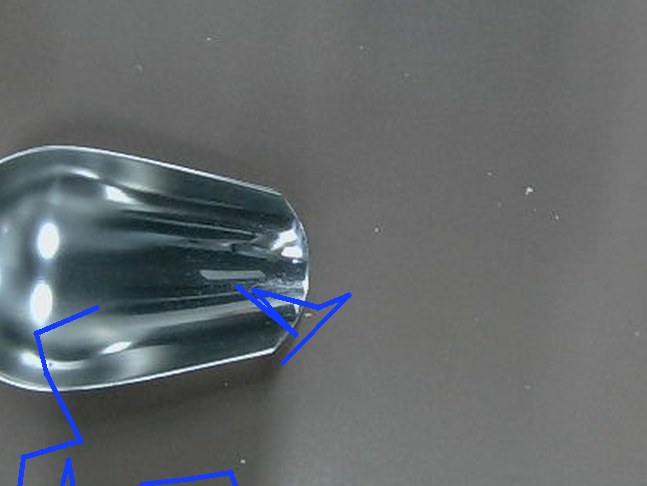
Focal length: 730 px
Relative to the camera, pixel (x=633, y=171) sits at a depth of 32.7 cm.
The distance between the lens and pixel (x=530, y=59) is 32.9 cm.
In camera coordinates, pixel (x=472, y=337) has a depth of 33.0 cm.
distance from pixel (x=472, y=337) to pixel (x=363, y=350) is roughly 5.0 cm
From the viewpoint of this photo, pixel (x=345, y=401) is 33.2 cm away.
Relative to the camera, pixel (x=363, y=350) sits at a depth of 33.1 cm.
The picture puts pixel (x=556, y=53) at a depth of 32.9 cm.
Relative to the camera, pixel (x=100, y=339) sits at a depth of 31.3 cm.
